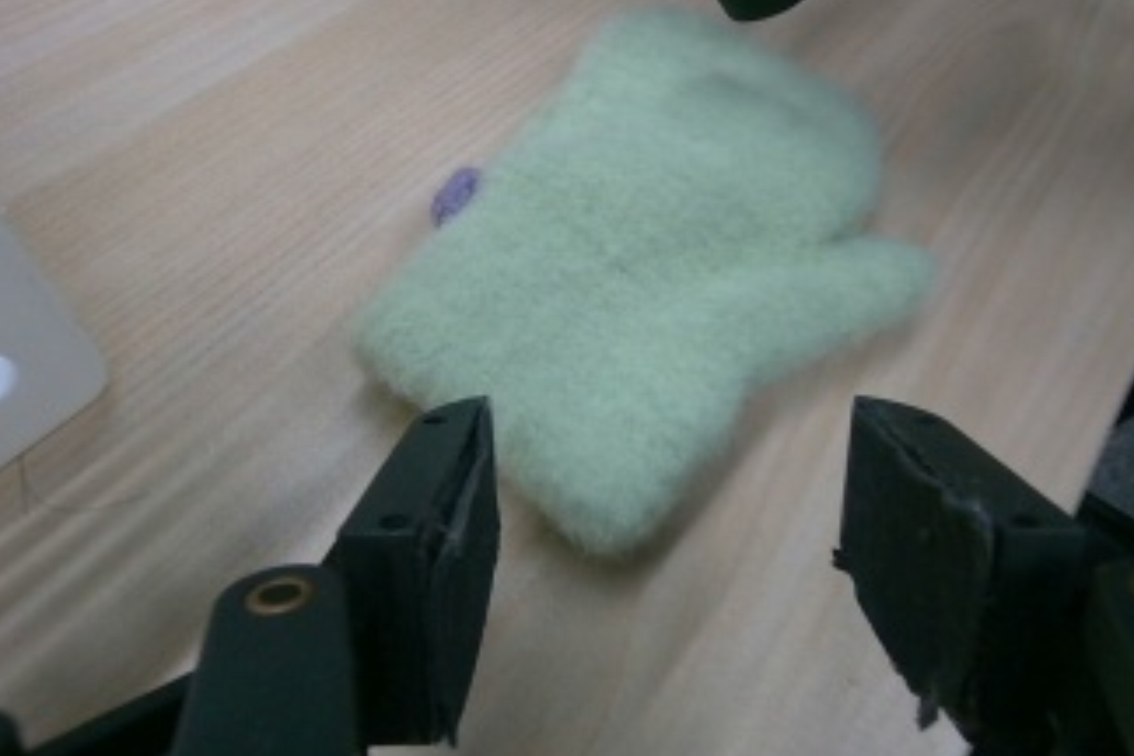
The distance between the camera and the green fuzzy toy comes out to 13.1 cm.
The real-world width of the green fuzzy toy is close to 6.4 cm.
